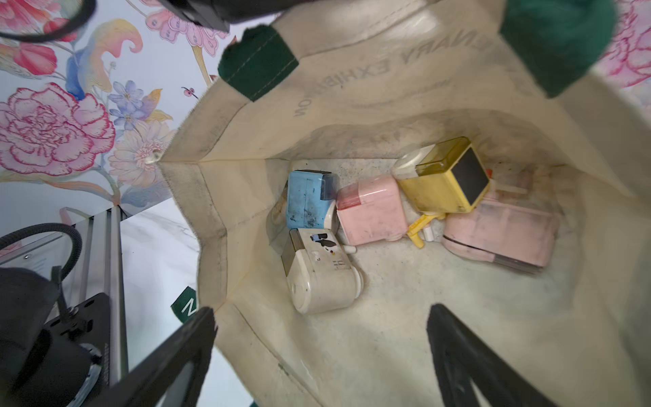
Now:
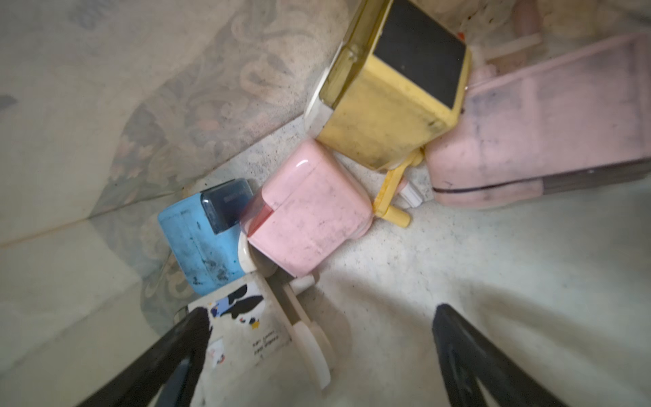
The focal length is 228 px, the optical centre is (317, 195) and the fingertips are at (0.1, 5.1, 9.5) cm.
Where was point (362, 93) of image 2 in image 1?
[437, 179]
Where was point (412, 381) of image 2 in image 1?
[396, 316]
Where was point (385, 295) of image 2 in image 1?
[394, 276]
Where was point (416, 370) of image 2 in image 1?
[400, 312]
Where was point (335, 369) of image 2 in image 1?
[356, 297]
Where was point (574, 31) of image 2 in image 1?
[545, 196]
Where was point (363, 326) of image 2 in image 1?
[377, 285]
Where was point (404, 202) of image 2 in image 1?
[422, 235]
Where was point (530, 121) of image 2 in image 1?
[501, 227]
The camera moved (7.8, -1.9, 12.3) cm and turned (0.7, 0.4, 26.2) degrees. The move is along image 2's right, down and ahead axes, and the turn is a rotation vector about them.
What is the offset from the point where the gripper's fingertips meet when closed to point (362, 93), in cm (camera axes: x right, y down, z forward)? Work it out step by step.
In image 1: (437, 179)
Lens distortion: small
Corrected for the turn = (437, 179) rotated by (-0.7, -0.4, -26.2) degrees = (416, 131)
Disparity in x = 416 - 362 = 54 px
Pixels from centre = 416 - 317 = 99 px
Depth = (focal length · move right - pixels from centre · move ahead) / disparity = (228 · 7.8 - 99 · 12.3) / 54 = (1778.4 - 1217.7) / 54 = 560.7 / 54 = 10.4 cm
Right of the camera ≈ 2.1 cm
Down from the camera ≈ -4.3 cm
From the fingertips = (right, down, depth) - fingertips = (2.1, -4.3, 10.4) - (0.1, 5.1, 9.5) = (2.0, -9.4, 0.9) cm
Between the fingers? no
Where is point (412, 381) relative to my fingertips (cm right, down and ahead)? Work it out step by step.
In image 1: (396, 316)
Lens distortion: small
Corrected for the turn = (396, 316) rotated by (-0.7, -0.4, -26.2) degrees = (441, 272)
Disparity in y = 272 - 381 = -109 px
Pixels from centre = 272 - 195 = 77 px
Depth = (focal length · move down - pixels from centre · move ahead) / disparity = (228 · (-1.9) - 77 · 12.3) / (-109) = (-433.2 - 947.1) / (-109) = -1380.3 / (-109) = 12.7 cm
Right of the camera ≈ 5.3 cm
Down from the camera ≈ 9.7 cm
From the fingertips = (right, down, depth) - fingertips = (5.3, 9.7, 12.7) - (0.1, 5.1, 9.5) = (5.2, 4.6, 3.2) cm
Between the fingers? no
